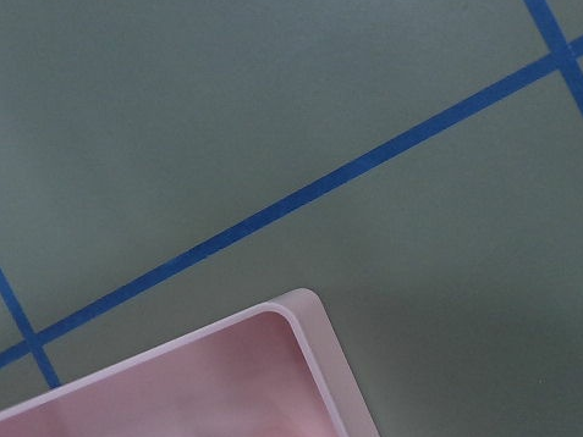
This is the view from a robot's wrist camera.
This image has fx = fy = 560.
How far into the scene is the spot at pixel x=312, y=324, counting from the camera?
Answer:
0.303 meters.
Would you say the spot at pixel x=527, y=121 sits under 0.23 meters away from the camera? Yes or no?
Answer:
No.
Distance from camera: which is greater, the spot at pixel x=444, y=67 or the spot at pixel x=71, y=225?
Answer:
The spot at pixel x=71, y=225.
